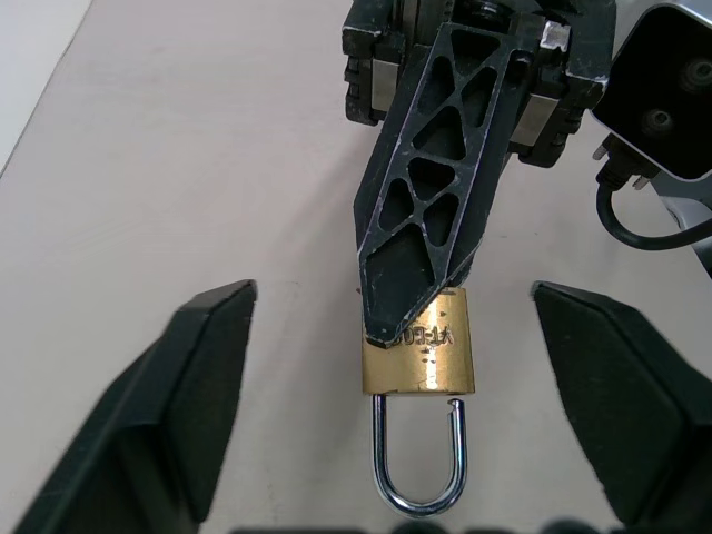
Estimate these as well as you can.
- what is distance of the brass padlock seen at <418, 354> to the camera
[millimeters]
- 86 mm.
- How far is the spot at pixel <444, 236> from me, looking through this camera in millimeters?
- 87 mm.
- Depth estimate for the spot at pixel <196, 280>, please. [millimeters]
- 204 mm.
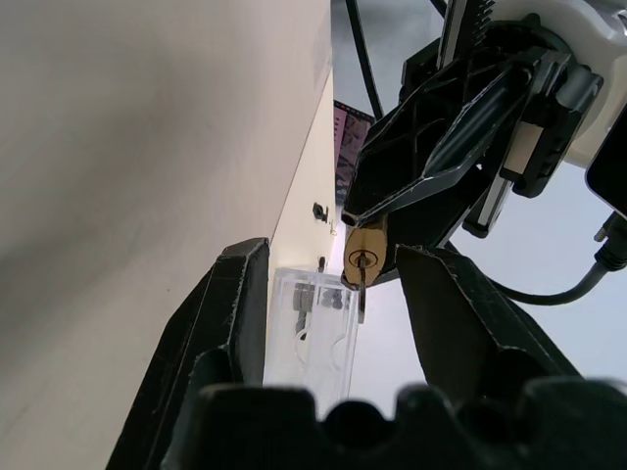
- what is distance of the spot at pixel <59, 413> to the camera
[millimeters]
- 135 mm.
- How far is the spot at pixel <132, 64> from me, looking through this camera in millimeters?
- 148 mm.
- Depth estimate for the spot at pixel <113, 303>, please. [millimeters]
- 155 mm.
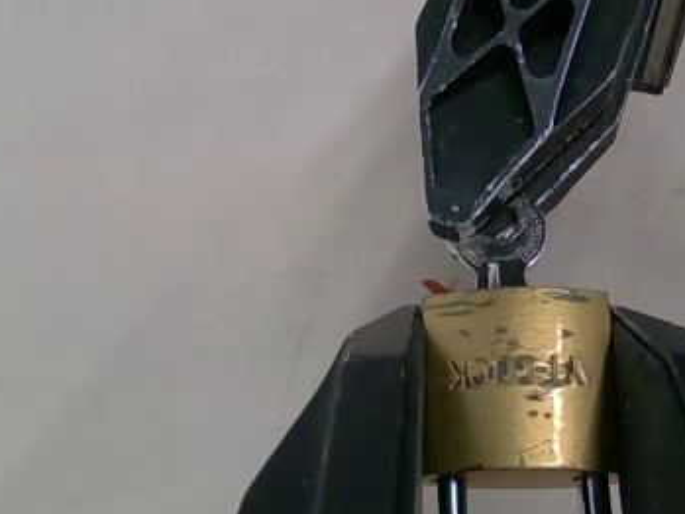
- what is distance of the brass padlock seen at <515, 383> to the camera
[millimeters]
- 90 mm.
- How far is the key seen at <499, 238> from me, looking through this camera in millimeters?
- 94 mm.
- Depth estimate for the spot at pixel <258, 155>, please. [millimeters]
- 231 mm.
